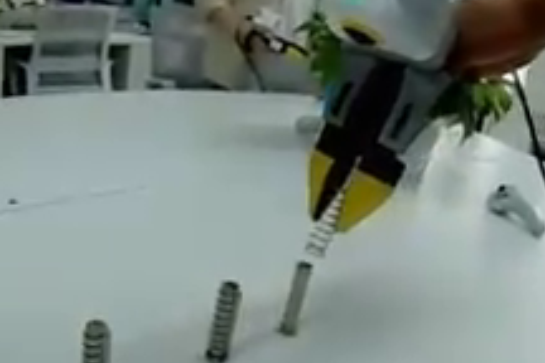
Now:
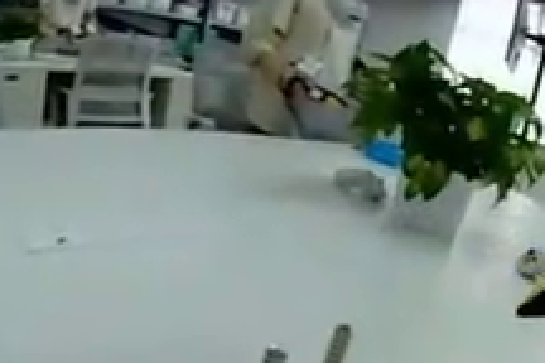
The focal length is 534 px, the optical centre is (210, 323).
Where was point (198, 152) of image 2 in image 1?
[154, 110]
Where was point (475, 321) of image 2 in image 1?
[443, 259]
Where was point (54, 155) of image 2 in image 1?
[8, 123]
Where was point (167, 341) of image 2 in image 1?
[118, 288]
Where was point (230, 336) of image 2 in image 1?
[188, 284]
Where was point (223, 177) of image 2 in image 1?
[180, 133]
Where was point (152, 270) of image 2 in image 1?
[107, 225]
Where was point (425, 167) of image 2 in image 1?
hidden
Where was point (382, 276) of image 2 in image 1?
hidden
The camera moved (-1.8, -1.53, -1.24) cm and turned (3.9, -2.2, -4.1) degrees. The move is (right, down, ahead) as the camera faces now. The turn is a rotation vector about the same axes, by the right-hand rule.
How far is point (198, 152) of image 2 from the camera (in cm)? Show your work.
Match in image 1: (154, 110)
Lens distortion: too large to triangulate
Depth ≈ 110.6 cm
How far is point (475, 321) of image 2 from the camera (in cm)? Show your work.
Match in image 1: (443, 259)
Lens distortion: too large to triangulate
Depth ≈ 61.5 cm
